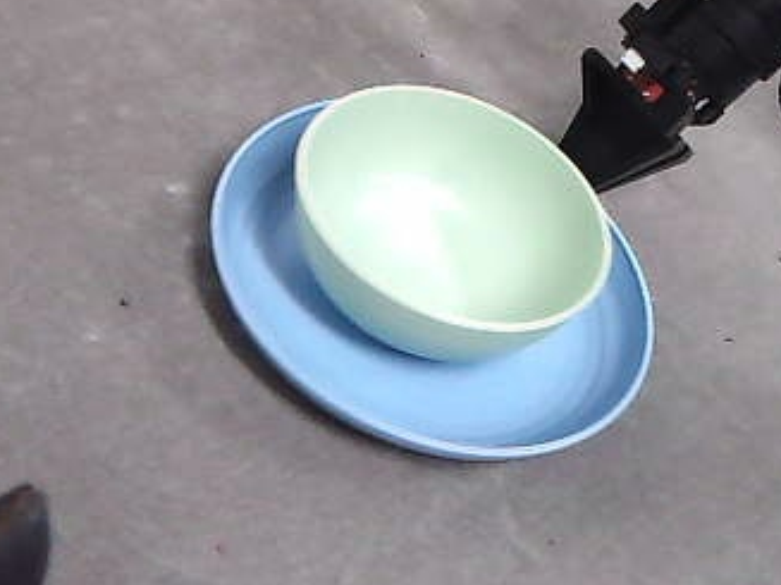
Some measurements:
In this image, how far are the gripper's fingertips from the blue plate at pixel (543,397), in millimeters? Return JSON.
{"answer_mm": 338}
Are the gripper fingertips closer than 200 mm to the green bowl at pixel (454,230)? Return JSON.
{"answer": false}
